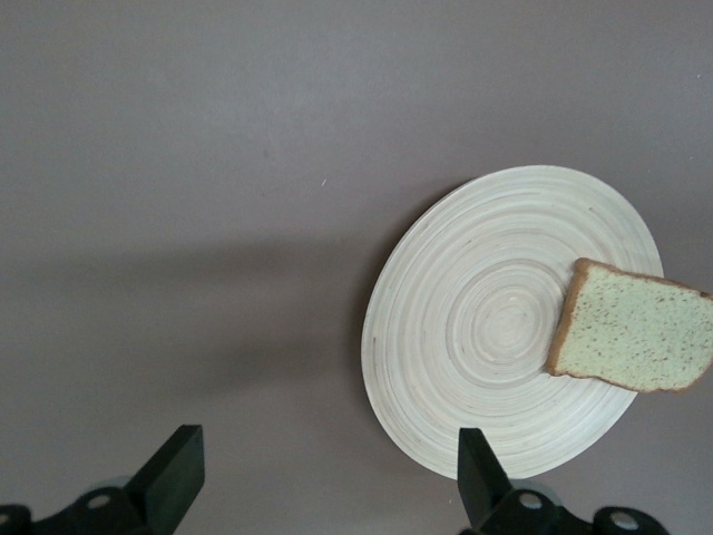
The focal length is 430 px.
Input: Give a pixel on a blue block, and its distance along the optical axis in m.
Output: No blue block in view.
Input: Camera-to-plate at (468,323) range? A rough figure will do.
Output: 0.40 metres.
